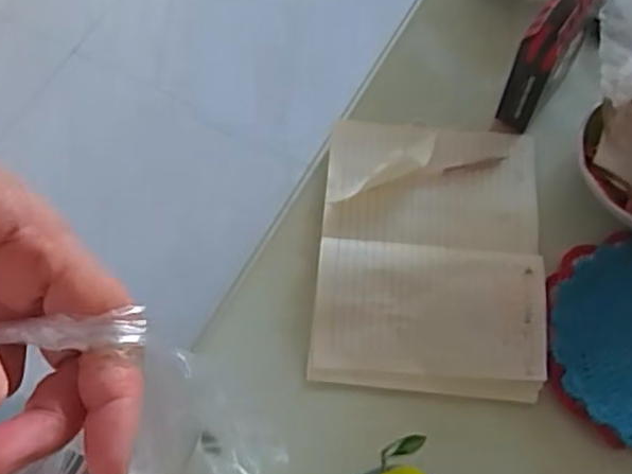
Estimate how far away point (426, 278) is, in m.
0.645
